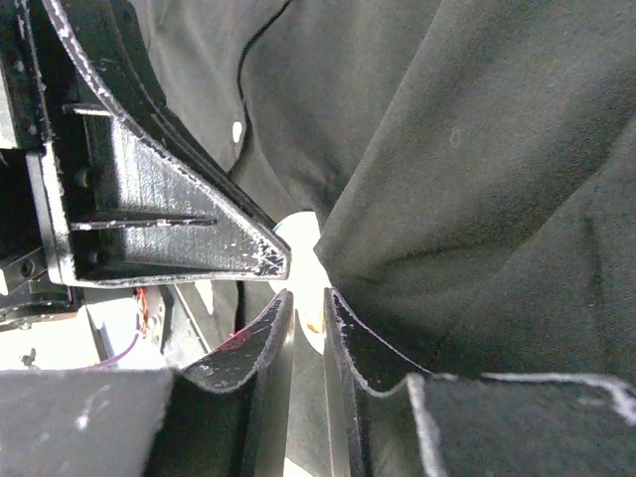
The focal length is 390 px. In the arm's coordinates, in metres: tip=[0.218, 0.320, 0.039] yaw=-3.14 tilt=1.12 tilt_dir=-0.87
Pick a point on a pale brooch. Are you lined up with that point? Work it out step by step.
Pale brooch: pixel (303, 239)
Where the gripper would land if lowered vertically: (339, 288)
Offset right in the image ≈ -0.010 m
Offset up in the image ≈ 0.020 m
Image right, in the arm's axes = (cos(yaw), sin(yaw)) = (cos(-3.14), sin(-3.14)) = (-1.000, -0.002)
Image up, in the arm's axes = (-sin(yaw), cos(yaw)) = (0.002, -1.000)
Move = offset right * image right + offset up * image up = -0.010 * (-1.000, -0.002) + 0.020 * (0.002, -1.000) = (0.010, -0.020) m
Target = tip + move = (0.218, 0.320) + (0.010, -0.020) = (0.228, 0.300) m
Length of the move = sqrt(0.010^2 + (-0.020)^2) = 0.022 m
Lined up (within 0.02 m)? 0.022 >= 0.02, so no
